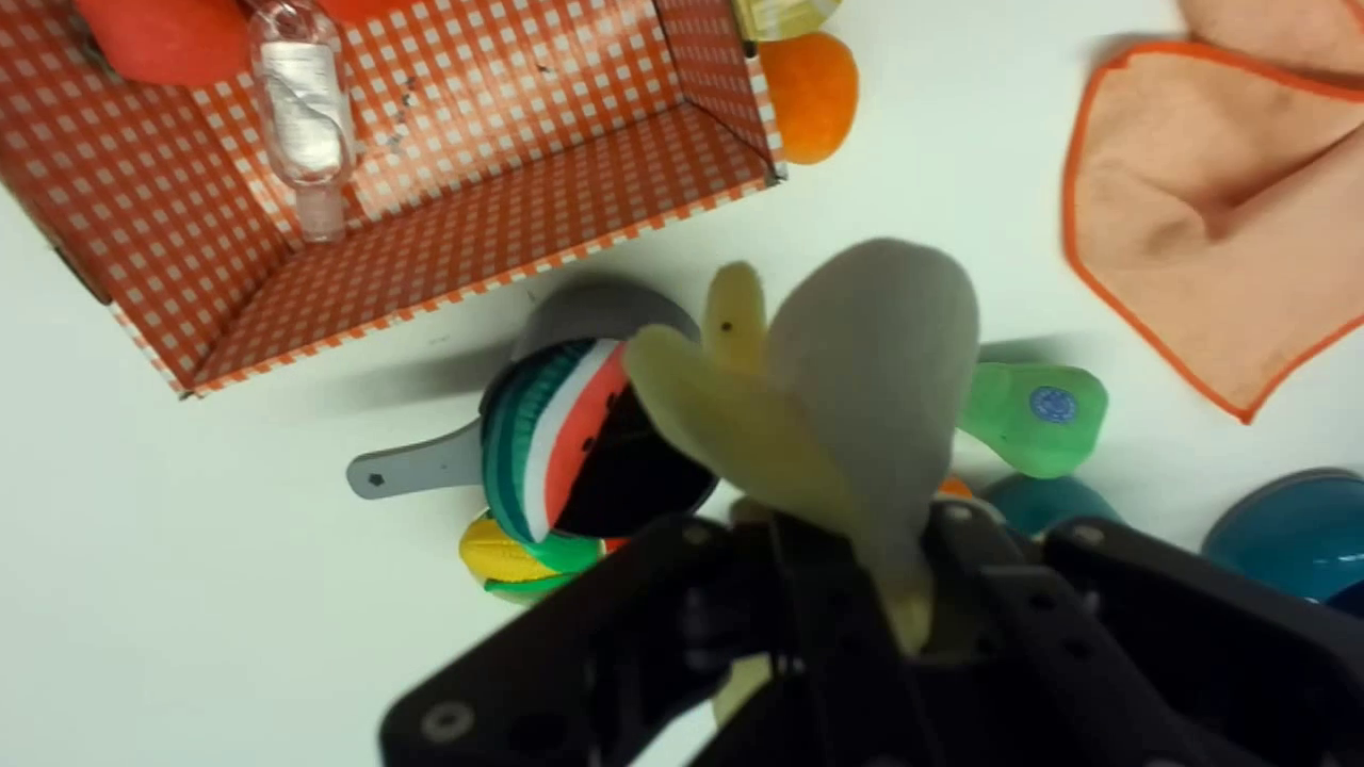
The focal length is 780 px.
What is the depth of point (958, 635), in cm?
10.8
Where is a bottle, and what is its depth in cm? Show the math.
Location: (308, 116)
Edge pixels: (263, 127), (351, 111)
Size in the image = √((351 − 263)² + (127 − 111)²) = 89 px
Physical size ≈ 3.9 cm
Depth = focal length × physical size ÷ size in the image = 780 × 3.9 ÷ 89 = 34.2 cm
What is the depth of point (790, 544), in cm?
11.9
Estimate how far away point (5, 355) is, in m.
0.411
